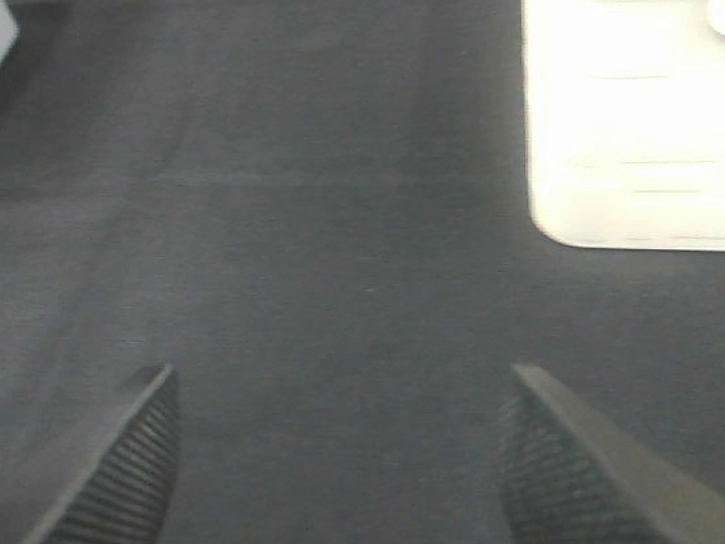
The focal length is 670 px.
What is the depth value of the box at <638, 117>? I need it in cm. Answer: About 33.8 centimeters from the camera.
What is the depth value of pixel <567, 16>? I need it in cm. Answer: About 30.9 centimeters from the camera.
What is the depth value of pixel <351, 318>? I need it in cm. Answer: About 42.0 centimeters from the camera.
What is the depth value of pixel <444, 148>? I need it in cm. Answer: About 49.9 centimeters from the camera.
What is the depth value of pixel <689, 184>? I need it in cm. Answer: About 37.0 centimeters from the camera.
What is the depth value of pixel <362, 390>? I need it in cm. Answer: About 39.0 centimeters from the camera.
